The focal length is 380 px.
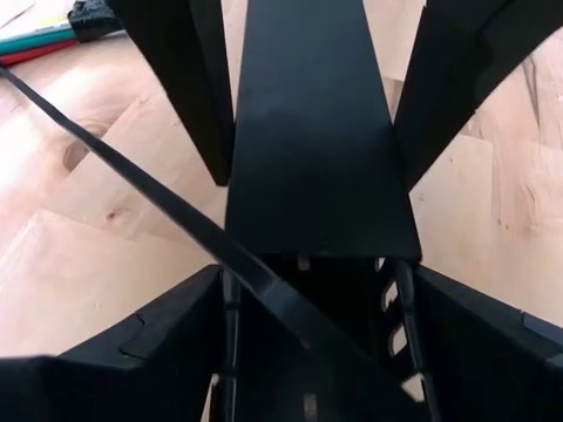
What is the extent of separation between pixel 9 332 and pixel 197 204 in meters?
0.078

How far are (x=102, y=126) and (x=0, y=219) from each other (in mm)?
60

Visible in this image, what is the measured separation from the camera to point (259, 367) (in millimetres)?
109

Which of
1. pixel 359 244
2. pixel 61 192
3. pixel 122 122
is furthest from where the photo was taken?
pixel 122 122

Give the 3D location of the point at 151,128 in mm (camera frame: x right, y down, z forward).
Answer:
(-62, -40, 183)

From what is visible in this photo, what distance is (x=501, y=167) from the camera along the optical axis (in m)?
0.181

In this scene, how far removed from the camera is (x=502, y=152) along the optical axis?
7.33 inches

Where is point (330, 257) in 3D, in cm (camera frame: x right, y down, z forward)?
(1.3, 1.2, 10.0)

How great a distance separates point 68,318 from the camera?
0.129 m

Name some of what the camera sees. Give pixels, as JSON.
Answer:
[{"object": "ziptie", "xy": [117, 164]}]

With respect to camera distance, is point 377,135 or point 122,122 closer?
point 377,135

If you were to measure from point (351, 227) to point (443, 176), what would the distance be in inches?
3.65

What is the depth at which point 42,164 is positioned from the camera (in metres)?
0.167

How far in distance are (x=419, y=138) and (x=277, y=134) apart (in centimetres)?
4.3

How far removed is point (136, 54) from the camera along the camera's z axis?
21.6cm

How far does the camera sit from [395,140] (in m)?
0.123

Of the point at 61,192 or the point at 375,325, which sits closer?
the point at 375,325

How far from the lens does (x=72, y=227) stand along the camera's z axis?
5.88 inches
